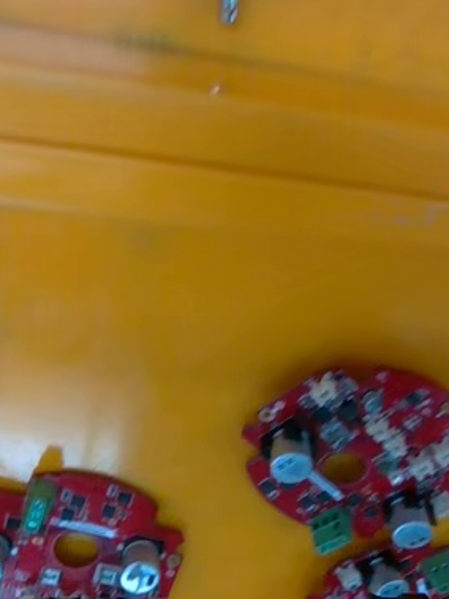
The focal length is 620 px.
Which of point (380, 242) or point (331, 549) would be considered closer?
point (380, 242)

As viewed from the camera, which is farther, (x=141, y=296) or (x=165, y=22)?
(x=141, y=296)

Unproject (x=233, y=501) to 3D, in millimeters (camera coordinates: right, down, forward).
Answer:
(4, 88, 267)

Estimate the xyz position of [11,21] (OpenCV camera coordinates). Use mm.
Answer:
(-63, -82, 186)

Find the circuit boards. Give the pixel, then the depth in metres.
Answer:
(361, 441), 0.245 metres

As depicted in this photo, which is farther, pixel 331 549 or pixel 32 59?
pixel 331 549

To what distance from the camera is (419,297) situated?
0.231m

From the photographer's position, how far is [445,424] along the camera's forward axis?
0.238 meters

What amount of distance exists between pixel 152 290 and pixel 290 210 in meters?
0.089

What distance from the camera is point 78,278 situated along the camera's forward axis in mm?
221

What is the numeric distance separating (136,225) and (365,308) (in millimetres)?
89

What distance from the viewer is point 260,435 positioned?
24.5cm

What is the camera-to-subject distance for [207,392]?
0.243 m

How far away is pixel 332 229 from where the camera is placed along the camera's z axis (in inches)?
5.89

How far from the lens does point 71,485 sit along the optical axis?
0.835 ft

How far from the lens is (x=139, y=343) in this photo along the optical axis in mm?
233

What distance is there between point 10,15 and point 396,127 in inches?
4.69

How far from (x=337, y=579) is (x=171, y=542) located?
0.077 metres
